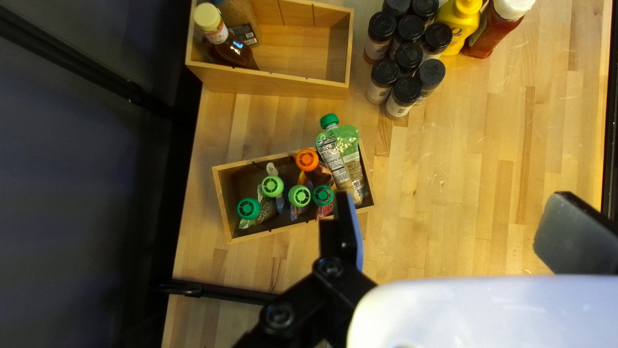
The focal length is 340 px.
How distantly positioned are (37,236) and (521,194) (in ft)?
2.661

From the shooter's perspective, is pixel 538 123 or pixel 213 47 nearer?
pixel 213 47

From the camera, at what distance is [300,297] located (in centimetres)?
10.3

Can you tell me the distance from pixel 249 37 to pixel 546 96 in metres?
0.563

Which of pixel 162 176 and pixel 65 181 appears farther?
pixel 162 176

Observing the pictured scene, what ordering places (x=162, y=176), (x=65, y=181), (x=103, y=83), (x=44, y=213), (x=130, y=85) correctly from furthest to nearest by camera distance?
1. (x=162, y=176)
2. (x=130, y=85)
3. (x=103, y=83)
4. (x=65, y=181)
5. (x=44, y=213)

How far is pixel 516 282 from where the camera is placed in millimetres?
81

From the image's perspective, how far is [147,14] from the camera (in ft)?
2.438

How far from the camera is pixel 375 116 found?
25.75 inches

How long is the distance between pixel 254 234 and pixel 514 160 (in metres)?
0.490

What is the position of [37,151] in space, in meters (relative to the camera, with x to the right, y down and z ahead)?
(-0.402, -0.045, 0.509)

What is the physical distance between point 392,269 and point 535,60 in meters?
0.477

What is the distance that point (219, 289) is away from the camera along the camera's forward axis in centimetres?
63.4

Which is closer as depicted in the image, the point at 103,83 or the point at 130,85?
the point at 103,83

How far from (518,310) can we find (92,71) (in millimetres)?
693

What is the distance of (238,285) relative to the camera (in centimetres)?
64.2

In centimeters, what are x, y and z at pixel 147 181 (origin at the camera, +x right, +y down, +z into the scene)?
(-36.9, 0.0, 78.9)

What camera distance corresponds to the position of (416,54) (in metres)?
0.549

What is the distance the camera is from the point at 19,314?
499 mm

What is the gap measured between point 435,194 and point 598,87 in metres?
0.362

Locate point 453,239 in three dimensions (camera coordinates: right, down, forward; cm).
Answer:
(26.8, 10.5, 62.2)

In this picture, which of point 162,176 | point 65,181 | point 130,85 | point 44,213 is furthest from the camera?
point 162,176

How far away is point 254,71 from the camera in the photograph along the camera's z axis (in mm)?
572
